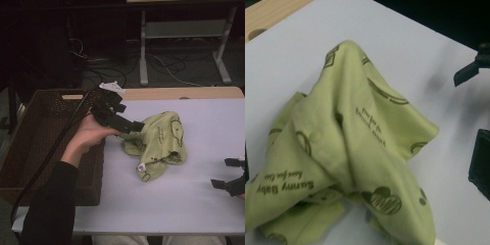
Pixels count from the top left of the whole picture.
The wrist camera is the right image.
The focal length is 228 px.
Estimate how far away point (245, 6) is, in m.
1.50
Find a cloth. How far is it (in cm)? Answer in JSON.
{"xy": [347, 153], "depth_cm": 17.5}
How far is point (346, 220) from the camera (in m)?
0.25
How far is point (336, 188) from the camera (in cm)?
20.4
